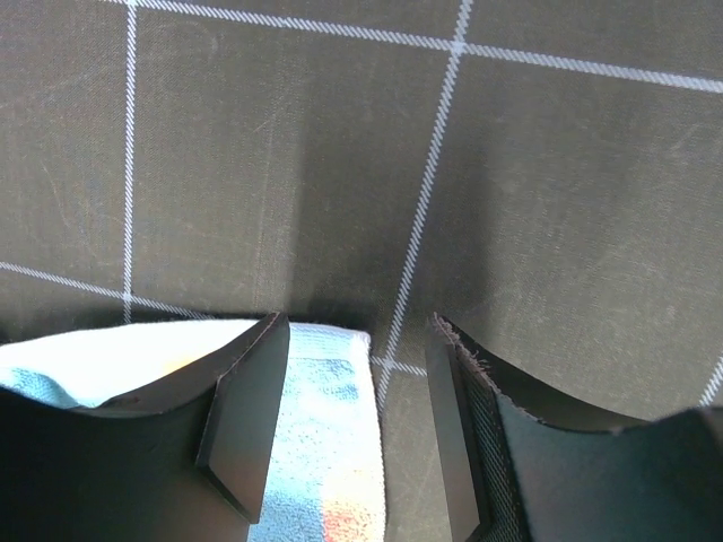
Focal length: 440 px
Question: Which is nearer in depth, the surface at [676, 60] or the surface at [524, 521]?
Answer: surface at [524, 521]

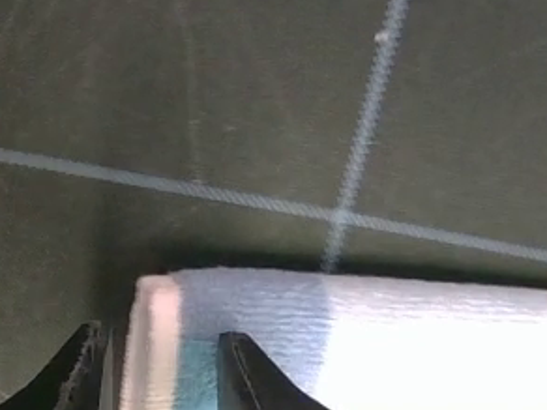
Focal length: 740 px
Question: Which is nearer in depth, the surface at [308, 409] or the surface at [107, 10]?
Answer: surface at [308, 409]

